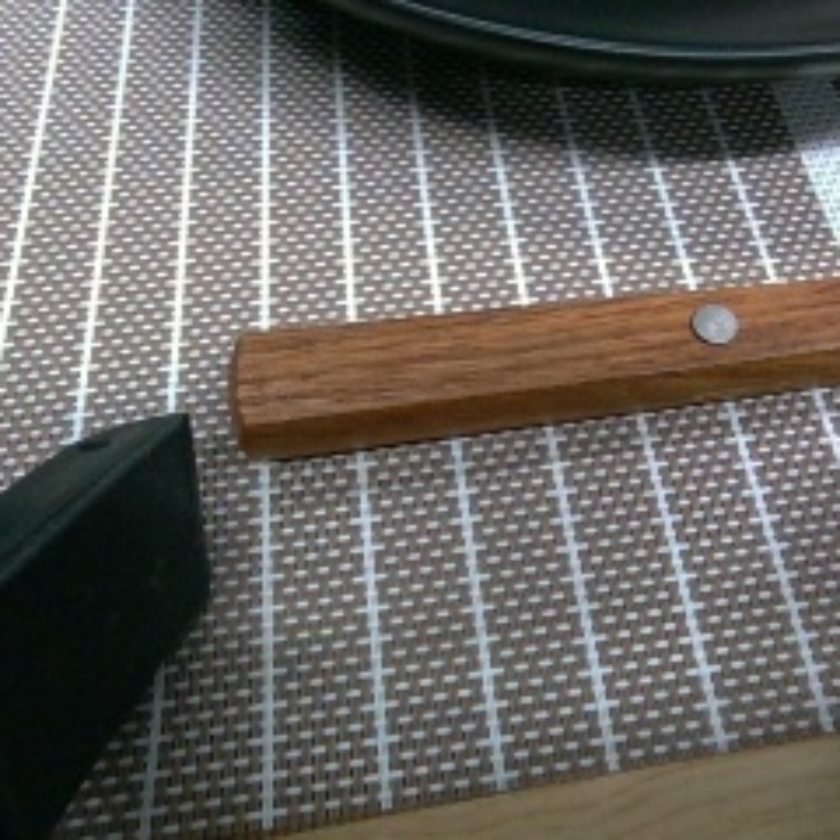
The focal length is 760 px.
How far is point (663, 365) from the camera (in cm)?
9.6
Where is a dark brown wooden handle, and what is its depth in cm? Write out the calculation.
Location: (348, 386)
Opposite edges: (598, 301), (609, 409)
Span in the image = √((609 − 598)² + (409 − 301)²) = 109 px
Physical span ≈ 1.4 cm
Distance = focal length × physical span / span in the image = 760 × 1.4 / 109 = 9.8 cm
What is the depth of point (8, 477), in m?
0.10
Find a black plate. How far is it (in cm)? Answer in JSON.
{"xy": [635, 40], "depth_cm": 10.1}
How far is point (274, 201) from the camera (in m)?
0.12
